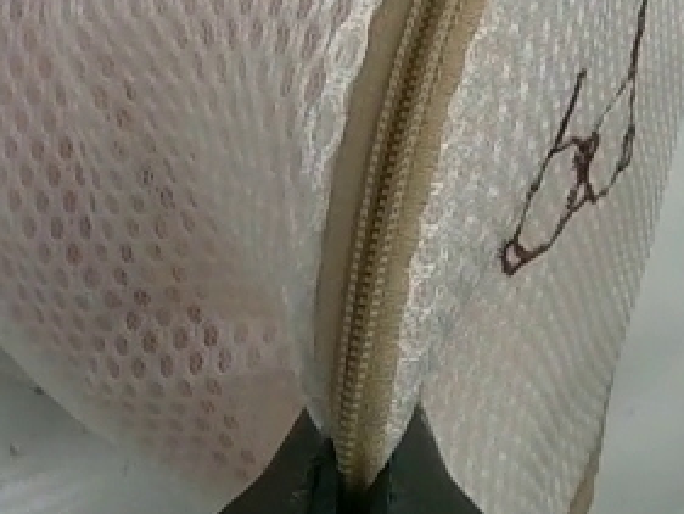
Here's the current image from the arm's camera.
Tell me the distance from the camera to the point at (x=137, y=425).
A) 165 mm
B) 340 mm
A
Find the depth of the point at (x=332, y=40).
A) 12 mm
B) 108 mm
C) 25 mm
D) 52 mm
B
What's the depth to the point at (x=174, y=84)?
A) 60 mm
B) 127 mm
B
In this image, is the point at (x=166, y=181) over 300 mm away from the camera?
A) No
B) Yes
A
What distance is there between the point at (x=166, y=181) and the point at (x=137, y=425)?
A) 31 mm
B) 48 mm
B
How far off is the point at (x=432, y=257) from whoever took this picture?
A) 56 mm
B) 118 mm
B
